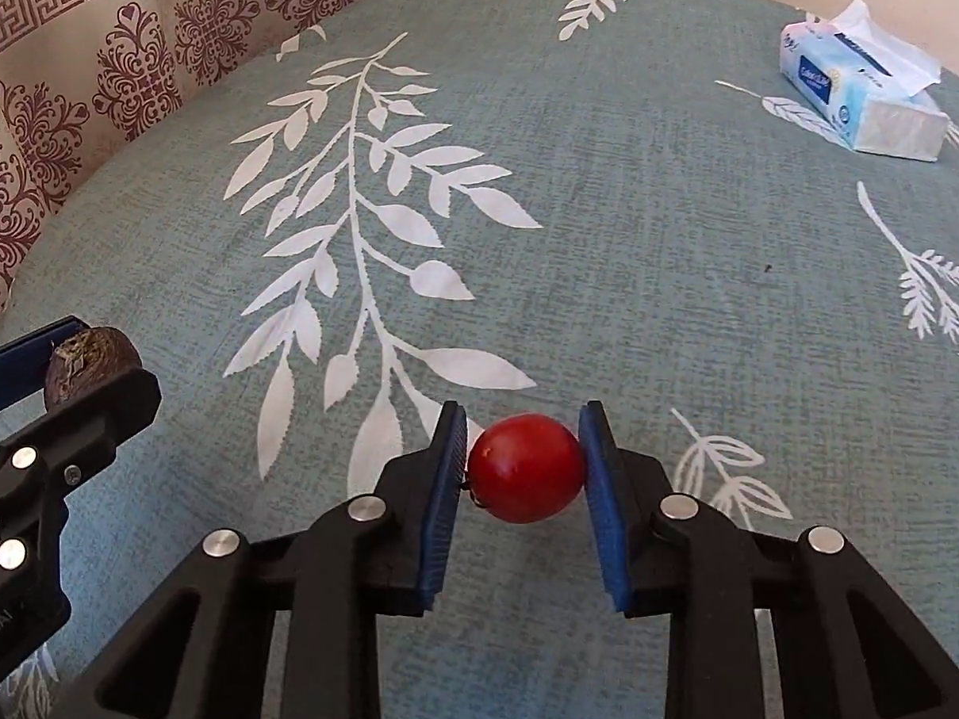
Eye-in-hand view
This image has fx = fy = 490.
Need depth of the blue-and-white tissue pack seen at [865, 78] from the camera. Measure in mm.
The camera is 235 millimeters from the blue-and-white tissue pack seen at [865, 78].
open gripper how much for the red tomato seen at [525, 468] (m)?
I'd estimate 0.027 meters.
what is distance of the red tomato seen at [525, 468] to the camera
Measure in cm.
Close to 10.2 centimeters.
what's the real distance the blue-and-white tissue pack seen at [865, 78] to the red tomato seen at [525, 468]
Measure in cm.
About 31.6 centimeters apart.
